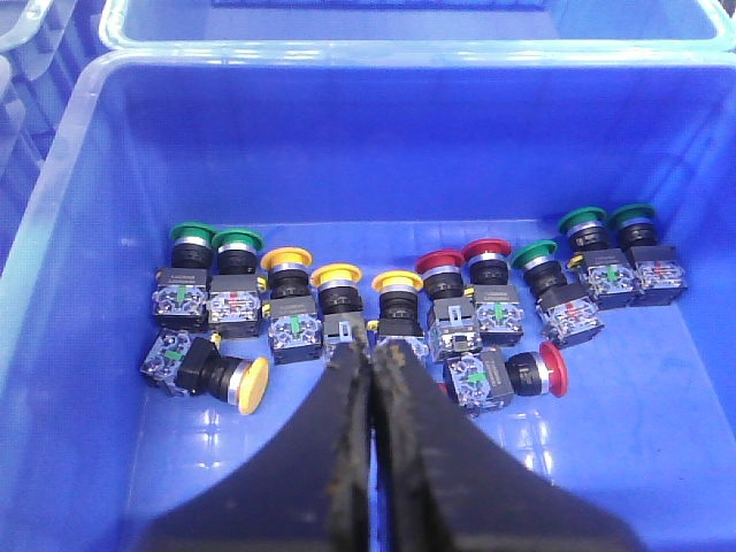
The distance between the camera and pixel (316, 301) comes out to 411 mm.
Checking pixel (390, 38) against pixel (105, 87), the farther from the camera turns out to be pixel (390, 38).
Between pixel (390, 38) and pixel (314, 33), the distance is 81 mm.
As far as I can tell, pixel (20, 428) is 232 mm from the camera.
In this image, the depth of pixel (124, 120) is roughly 347 mm.
Relative to the camera, pixel (314, 33) sits at a depth of 605 mm.
The direct distance between pixel (20, 428) and pixel (124, 120) works out to 190 mm.
